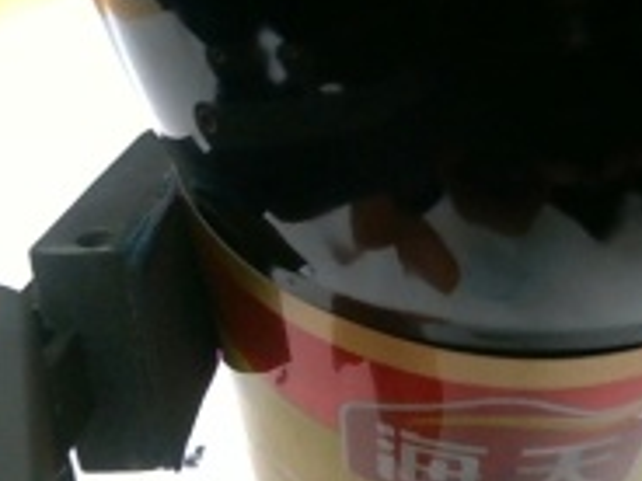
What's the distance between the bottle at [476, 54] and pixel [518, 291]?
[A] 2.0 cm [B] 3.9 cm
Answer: A
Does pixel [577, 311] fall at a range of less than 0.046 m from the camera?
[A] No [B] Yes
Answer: A
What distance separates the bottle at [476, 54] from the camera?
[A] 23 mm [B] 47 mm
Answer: B
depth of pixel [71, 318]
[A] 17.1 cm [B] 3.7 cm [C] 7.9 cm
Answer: C
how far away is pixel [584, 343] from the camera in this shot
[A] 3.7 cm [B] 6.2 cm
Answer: B
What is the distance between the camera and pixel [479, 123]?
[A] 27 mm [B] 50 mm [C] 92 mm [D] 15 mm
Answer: B
